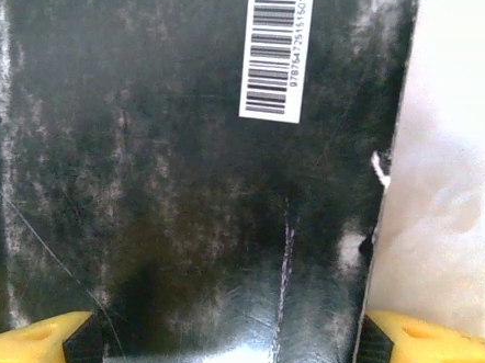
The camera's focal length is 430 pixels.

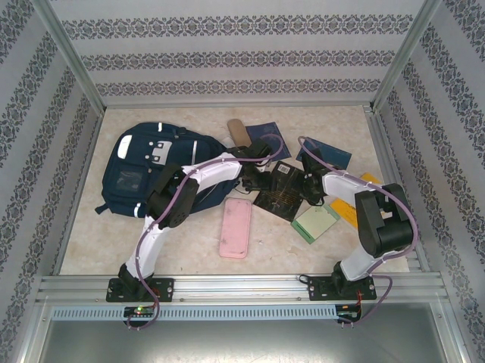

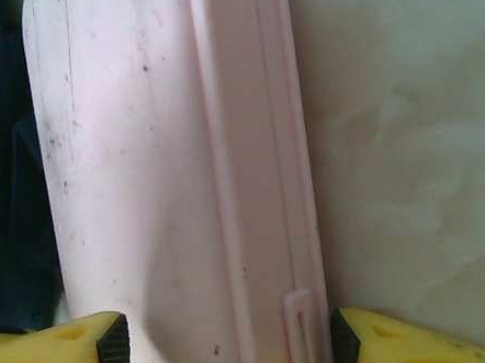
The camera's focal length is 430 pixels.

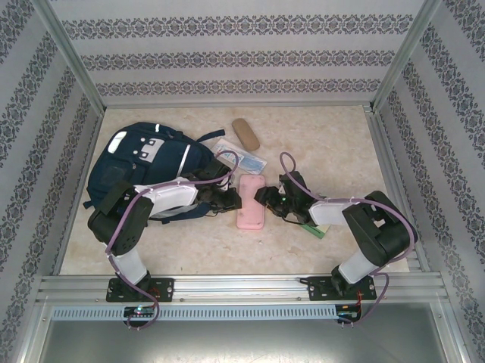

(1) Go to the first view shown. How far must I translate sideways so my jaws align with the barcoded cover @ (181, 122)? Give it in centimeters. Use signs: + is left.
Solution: +0.8
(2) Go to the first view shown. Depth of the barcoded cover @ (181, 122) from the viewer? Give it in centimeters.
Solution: 7.8
